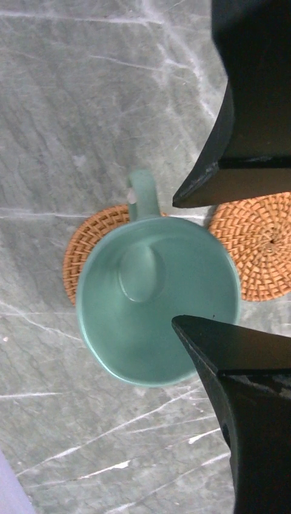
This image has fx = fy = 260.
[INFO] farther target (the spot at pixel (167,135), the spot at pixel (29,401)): The spot at pixel (29,401).
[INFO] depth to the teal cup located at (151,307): 18.7 cm.
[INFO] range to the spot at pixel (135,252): 18.7 cm.
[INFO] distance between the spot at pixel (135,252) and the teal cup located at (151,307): 4.1 cm.
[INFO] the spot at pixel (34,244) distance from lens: 18.1 cm.
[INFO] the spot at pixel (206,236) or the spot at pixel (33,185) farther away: The spot at pixel (33,185).
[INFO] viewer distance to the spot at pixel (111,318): 16.4 cm.
